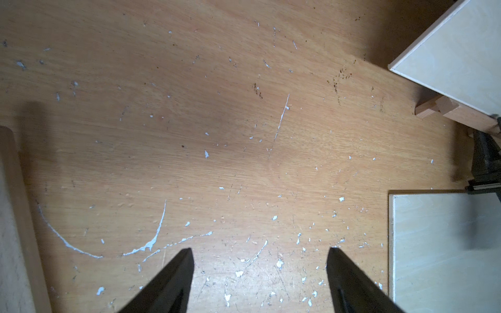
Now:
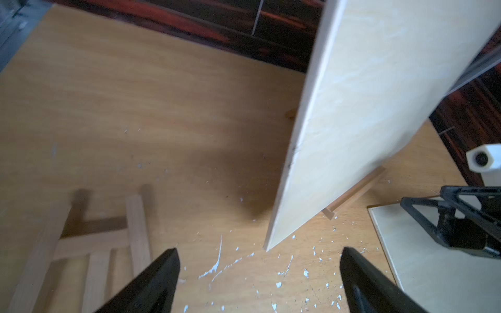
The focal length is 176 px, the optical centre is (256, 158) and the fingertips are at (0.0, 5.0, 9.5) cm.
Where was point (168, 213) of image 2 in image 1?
[77, 158]
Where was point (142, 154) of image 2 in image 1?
[27, 44]
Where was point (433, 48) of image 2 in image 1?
out of view
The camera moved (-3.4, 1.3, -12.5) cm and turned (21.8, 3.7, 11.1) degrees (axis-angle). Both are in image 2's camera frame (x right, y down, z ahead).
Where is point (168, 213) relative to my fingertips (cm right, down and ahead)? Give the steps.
In image 1: (77, 158)
Lens distortion: small
Without the rotation = (77, 158) rotated by (-21.8, -3.7, -11.1) degrees = (38, 276)
Disparity in x = 38 - 168 = -130 px
Pixels from centre = 38 - 256 = -218 px
Depth = (focal length * move right - pixels from centre * move ahead) / disparity = (176 * (-3.4) - (-218) * (-12.5)) / (-130) = (-598.4 - 2725) / (-130) = -3323.4 / (-130) = 25.6 cm
Right of the camera ~ -12.9 cm
Down from the camera ~ 7.5 cm
Offset = (right, down, depth) - fingertips = (-12.9, 7.5, 25.6) - (0.0, 5.0, 9.5) = (-12.9, 2.5, 16.1) cm
Between the fingers? no
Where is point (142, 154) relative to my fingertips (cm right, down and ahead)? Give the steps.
In image 1: (27, 44)
Lens distortion: small
Without the rotation = (27, 44) rotated by (-21.8, -3.7, -11.1) degrees = (12, 160)
Disparity in x = 12 - 142 = -130 px
Pixels from centre = 12 - 256 = -244 px
Depth = (focal length * move right - pixels from centre * move ahead) / disparity = (176 * (-3.4) - (-244) * (-12.5)) / (-130) = (-598.4 - 3050) / (-130) = -3648.4 / (-130) = 28.1 cm
Right of the camera = (x - centre x) * depth / focal length = (142 - 256) * 28.1 / 176 = -18.2 cm
Down from the camera = (y - centre y) * depth / focal length = (154 - 158) * 28.1 / 176 = -0.6 cm
Offset = (right, down, depth) - fingertips = (-18.2, -0.6, 28.1) - (0.0, 5.0, 9.5) = (-18.2, -5.6, 18.6) cm
Between the fingers? no
